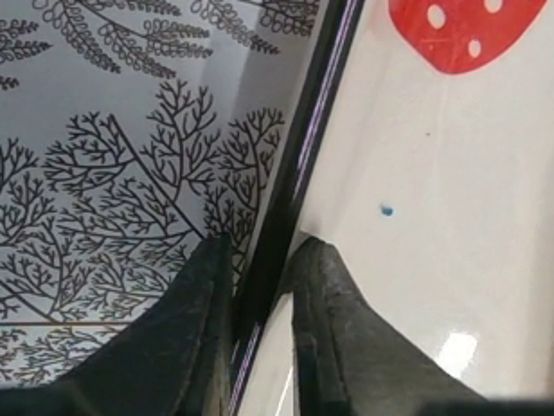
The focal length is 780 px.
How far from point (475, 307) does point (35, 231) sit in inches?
4.09

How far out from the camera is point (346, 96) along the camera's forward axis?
14.2 centimetres

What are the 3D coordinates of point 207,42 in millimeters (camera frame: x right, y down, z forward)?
(-12, -28, 129)

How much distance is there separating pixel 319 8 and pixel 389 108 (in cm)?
2.5

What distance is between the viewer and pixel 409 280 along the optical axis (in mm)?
173

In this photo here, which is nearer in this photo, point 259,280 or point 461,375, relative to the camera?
point 259,280

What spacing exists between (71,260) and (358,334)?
0.07 metres

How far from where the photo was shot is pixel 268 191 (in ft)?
0.49

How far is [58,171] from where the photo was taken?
132 mm

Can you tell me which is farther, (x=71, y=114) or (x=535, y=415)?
(x=71, y=114)

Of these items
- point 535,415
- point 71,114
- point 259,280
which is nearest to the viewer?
point 535,415

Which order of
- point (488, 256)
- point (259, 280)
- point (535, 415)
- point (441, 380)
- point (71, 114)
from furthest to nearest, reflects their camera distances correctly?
point (488, 256) → point (259, 280) → point (71, 114) → point (441, 380) → point (535, 415)

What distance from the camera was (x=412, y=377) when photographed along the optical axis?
81mm

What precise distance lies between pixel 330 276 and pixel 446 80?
0.175 feet

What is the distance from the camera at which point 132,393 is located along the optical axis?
0.247ft

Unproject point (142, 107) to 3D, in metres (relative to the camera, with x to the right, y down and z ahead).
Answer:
(-0.023, -0.017, 0.131)

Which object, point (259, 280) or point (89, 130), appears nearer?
point (89, 130)

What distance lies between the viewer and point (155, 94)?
0.13 meters

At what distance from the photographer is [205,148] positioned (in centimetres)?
14.0

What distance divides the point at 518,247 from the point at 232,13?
0.303ft

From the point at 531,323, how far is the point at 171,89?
11.6 centimetres

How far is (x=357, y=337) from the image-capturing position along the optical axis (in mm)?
93

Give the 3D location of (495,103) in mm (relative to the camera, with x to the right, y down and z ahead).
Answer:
(44, -21, 155)
